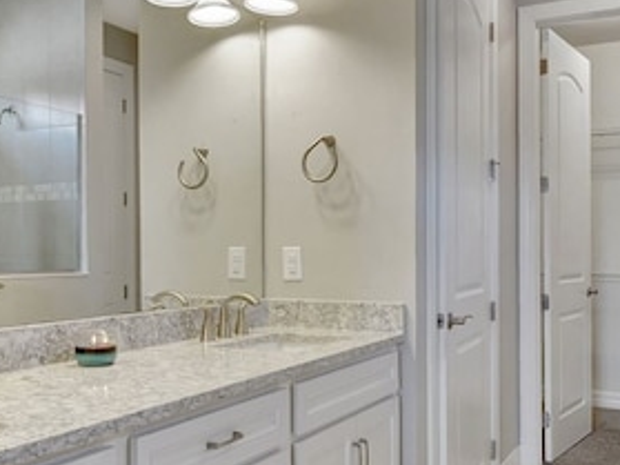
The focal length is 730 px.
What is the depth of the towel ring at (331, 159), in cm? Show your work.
Endpoints: (323, 135), (323, 183)
Physical size: about 16.6 cm
Size in the image = 183 - 135 = 48 px
Depth = focal length * physical size / size in the image = 730 * 16.6 / 48 = 252.5 cm
